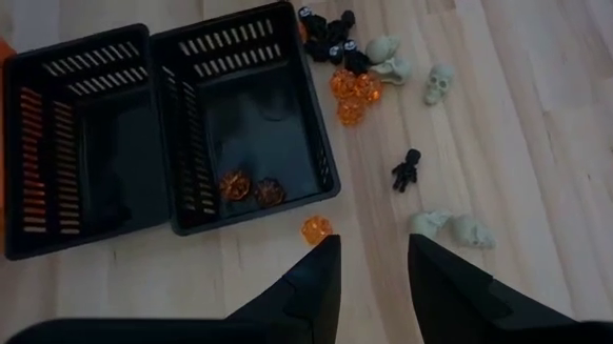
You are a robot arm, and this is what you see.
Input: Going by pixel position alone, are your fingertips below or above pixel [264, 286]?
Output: above
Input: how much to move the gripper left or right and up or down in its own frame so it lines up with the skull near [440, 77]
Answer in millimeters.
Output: right: 71, up: 45
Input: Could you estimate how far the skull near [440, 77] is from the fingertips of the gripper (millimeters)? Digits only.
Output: 215
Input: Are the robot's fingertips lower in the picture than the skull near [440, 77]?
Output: yes
